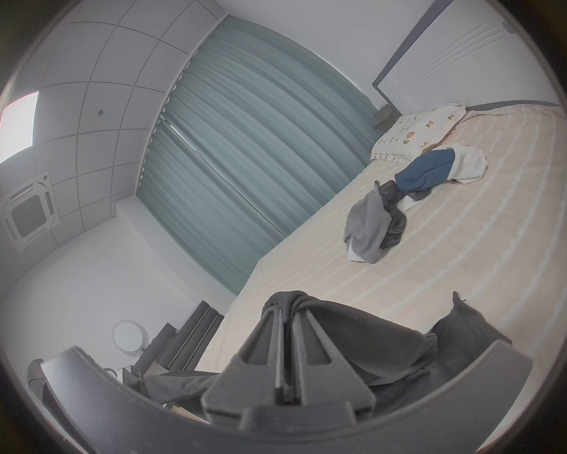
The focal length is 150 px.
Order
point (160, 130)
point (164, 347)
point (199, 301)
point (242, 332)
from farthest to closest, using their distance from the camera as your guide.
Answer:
point (199, 301), point (160, 130), point (164, 347), point (242, 332)

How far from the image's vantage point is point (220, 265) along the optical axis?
2363mm

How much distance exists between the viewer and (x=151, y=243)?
6.796ft

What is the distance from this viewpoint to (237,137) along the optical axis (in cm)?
149.7

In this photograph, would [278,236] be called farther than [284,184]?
Yes

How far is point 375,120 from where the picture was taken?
1.174 metres

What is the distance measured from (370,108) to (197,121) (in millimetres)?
1955

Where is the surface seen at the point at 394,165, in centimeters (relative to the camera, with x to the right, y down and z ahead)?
(60.1, -33.2, 67.5)

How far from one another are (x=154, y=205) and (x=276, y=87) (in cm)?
265.3

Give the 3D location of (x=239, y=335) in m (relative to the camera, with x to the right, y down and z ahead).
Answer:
(-0.225, 0.545, 0.660)

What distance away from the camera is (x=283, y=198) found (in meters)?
1.680

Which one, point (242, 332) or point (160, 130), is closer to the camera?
point (242, 332)

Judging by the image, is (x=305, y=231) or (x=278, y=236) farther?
(x=278, y=236)

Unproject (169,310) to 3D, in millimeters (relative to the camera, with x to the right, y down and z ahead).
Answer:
(-1834, 1335, 1922)

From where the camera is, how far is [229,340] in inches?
27.28

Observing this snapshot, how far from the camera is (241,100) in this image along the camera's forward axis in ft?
4.305

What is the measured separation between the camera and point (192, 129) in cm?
154.1

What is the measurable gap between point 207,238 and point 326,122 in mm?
2164

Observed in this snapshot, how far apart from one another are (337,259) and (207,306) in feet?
8.098

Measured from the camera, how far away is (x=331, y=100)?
1.174 m

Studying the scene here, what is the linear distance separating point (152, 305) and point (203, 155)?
7.803 ft

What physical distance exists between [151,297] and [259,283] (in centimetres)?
221.5

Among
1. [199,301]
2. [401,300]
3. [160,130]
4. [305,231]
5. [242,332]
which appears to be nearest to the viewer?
[401,300]
